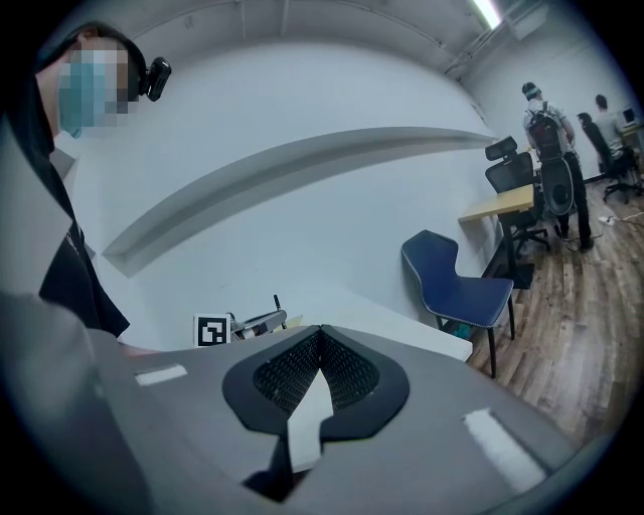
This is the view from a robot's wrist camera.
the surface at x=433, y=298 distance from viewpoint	723 mm
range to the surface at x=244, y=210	670 mm
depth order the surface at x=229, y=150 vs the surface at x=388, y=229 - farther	the surface at x=388, y=229
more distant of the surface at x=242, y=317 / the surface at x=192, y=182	the surface at x=242, y=317
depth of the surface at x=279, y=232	703 mm
